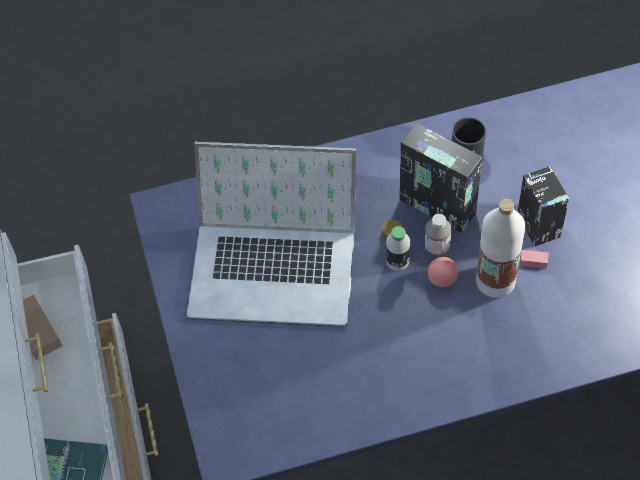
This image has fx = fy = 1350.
Operator: Tell me the distance from the camera to the bottle at pixel [500, 250].
Robot: About 2.83 metres.
Operator: Find the depth of the block at pixel [534, 259].
Robot: About 3.02 metres.
Operator: Taking point [500, 232] as the reference, how far behind it is point [589, 23] in depth?
Robot: About 1.63 metres.
